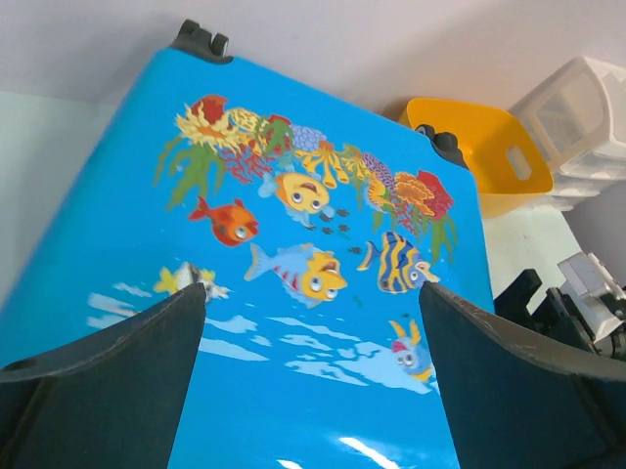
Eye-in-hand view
<question>So how far is point <157, 326> from the fish lid at <293, 244>? (in centimeters) No need to be exact. Tell me briefly.</question>
<answer>Around 20 cm.</answer>
<question>So how far is point <219, 68> from point <103, 362>? (in centimeters) No need to be exact. Tell me briefly.</question>
<answer>Around 34 cm.</answer>
<question>So how far is point <188, 424> from point <232, 366>? (in centimeters) No need to be exact. Tell me briefly.</question>
<answer>Around 4 cm.</answer>
<question>So how far is point <313, 322> from point <49, 334>? (in centimeters) No need to be exact. Tell me briefly.</question>
<answer>Around 16 cm.</answer>
<question>From the camera, how far is point <188, 424>? (in centimeters) No need to be exact. Tell me briefly.</question>
<answer>It's about 21 cm away.</answer>
